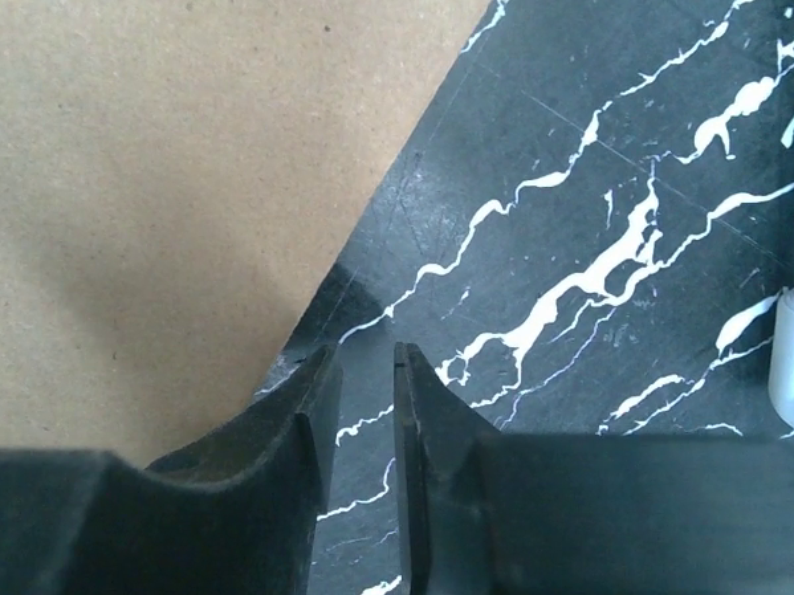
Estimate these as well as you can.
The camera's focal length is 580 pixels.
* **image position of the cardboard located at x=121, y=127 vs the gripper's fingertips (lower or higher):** higher
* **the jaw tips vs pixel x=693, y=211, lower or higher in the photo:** lower
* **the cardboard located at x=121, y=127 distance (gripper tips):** 79 mm
